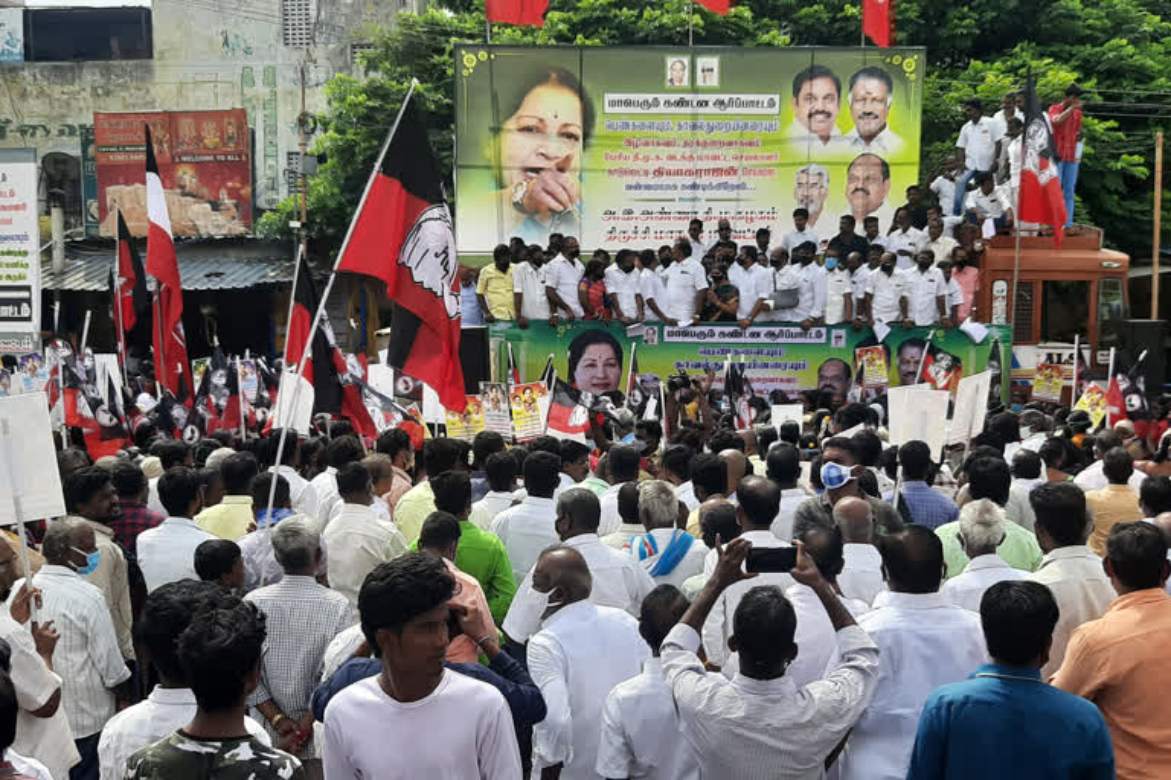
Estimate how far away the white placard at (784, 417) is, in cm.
1117.2
